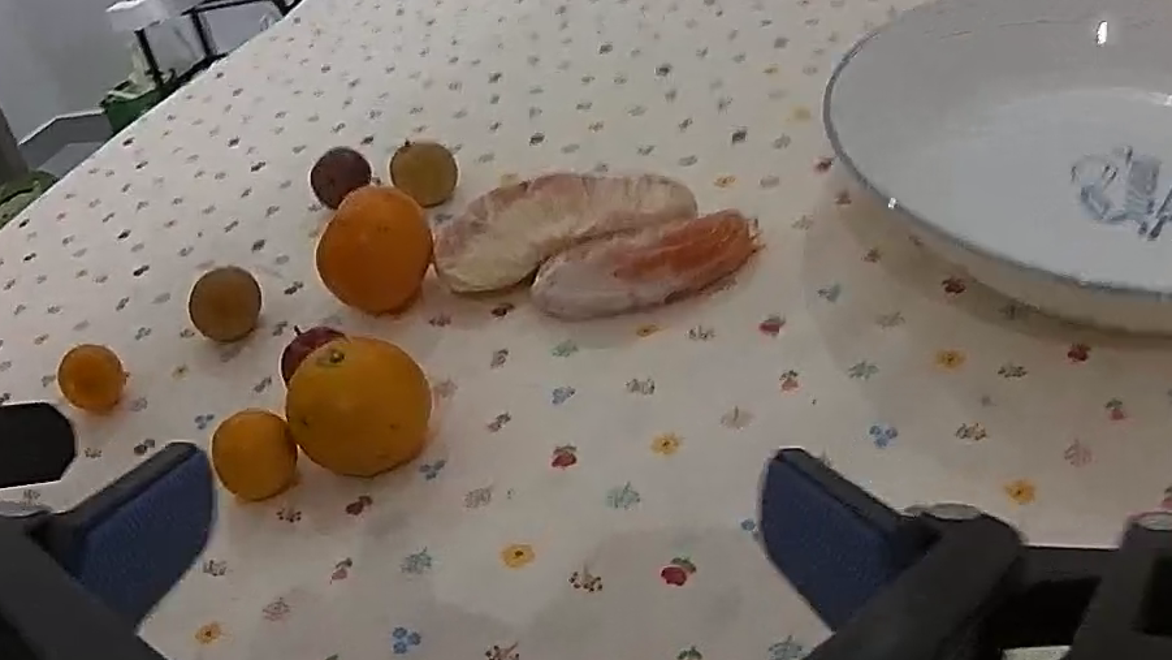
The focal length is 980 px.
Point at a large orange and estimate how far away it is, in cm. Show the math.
Location: (373, 242)
Edge pixels: (353, 306), (398, 190)
Size in the image = √((398 − 353)² + (306 − 190)²) = 124 px
Real size ≈ 4.1 cm
Distance = focal length × real size ÷ size in the image = 980 × 4.1 ÷ 124 = 32.4 cm
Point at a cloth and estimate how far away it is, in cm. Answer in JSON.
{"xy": [561, 560], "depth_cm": 21.7}
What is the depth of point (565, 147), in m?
0.40
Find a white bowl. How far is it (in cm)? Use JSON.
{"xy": [1124, 155], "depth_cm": 28.1}
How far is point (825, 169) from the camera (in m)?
0.33
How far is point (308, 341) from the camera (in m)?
0.29
